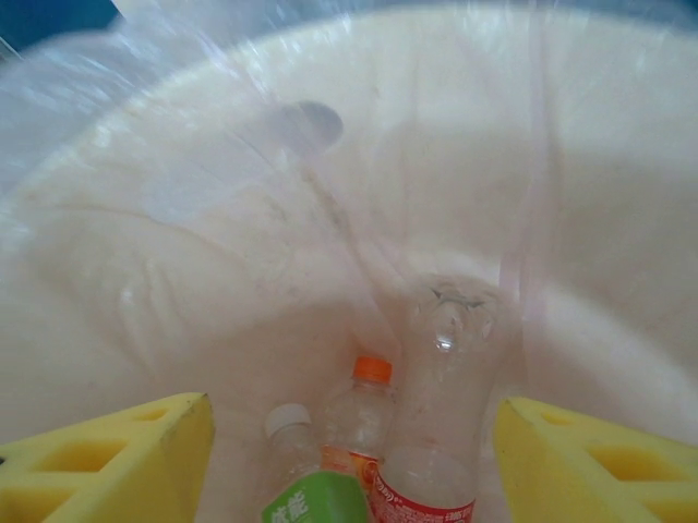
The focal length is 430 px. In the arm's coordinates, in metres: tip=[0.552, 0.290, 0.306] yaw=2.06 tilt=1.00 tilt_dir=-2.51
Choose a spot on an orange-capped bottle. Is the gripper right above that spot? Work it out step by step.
Orange-capped bottle: pixel (357, 418)
Where the gripper would land: (423, 471)
Error right in the image ≈ -0.049 m
Error up in the image ≈ 0.040 m
Image right, in the arm's axes = (cos(yaw), sin(yaw)) = (cos(2.06), sin(2.06)) = (-0.470, 0.883)
Image up, in the arm's axes = (-sin(yaw), cos(yaw)) = (-0.883, -0.470)
Move = error right * image right + error up * image up = -0.049 * (-0.470, 0.883) + 0.040 * (-0.883, -0.470) = (-0.012, -0.062) m
Goal = tip + move = (0.552, 0.290) + (-0.012, -0.062) = (0.540, 0.228) m
Distance to move = sqrt((-0.012)^2 + (-0.062)^2) = 0.063 m
Lined up (within 0.02 m)? 0.063 >= 0.02, so no
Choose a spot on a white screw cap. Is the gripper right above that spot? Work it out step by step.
White screw cap: pixel (287, 414)
Where the gripper would land: (423, 471)
Error right in the image ≈ -0.097 m
Error up in the image ≈ 0.040 m
Image right, in the arm's axes = (cos(yaw), sin(yaw)) = (cos(2.06), sin(2.06)) = (-0.470, 0.883)
Image up, in the arm's axes = (-sin(yaw), cos(yaw)) = (-0.883, -0.470)
Move = error right * image right + error up * image up = -0.097 * (-0.470, 0.883) + 0.040 * (-0.883, -0.470) = (0.010, -0.104) m
Goal = tip + move = (0.552, 0.290) + (0.010, -0.104) = (0.562, 0.186) m
Distance to move = sqrt(0.010^2 + (-0.104)^2) = 0.104 m
Lined up (within 0.02 m)? 0.104 >= 0.02, so no
